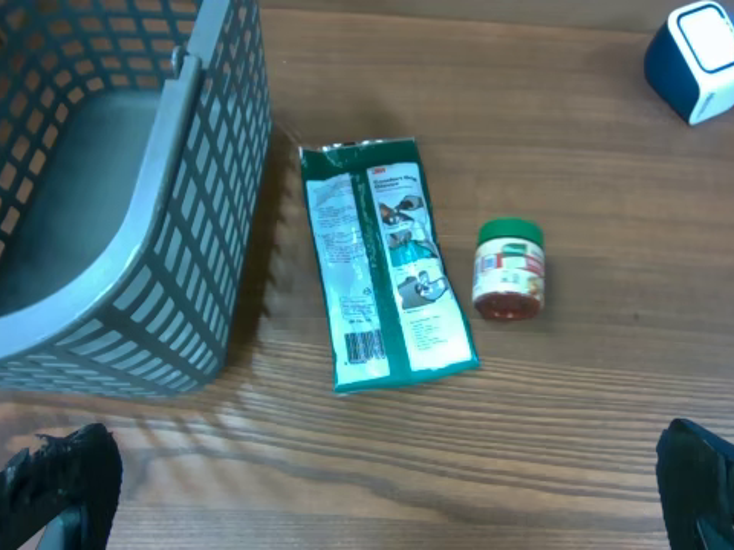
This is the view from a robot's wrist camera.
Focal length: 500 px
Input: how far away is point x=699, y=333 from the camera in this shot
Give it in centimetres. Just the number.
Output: 48.2
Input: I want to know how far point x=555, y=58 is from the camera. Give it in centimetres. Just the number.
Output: 66.4
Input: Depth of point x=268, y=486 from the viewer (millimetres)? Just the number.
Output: 436
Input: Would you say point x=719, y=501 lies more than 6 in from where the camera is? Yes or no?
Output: no
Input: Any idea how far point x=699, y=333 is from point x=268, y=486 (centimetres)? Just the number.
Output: 44.5
